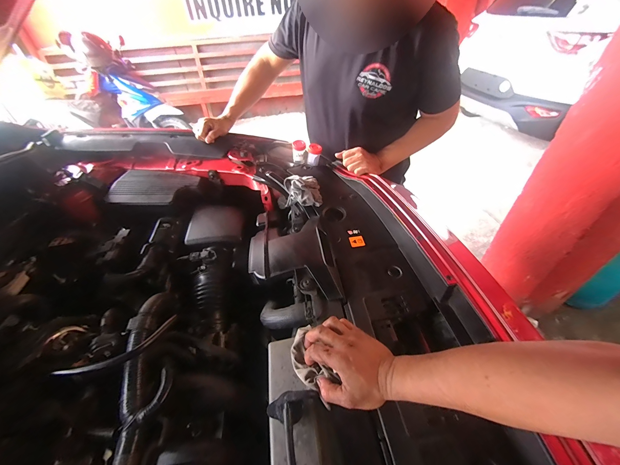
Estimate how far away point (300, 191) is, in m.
0.68
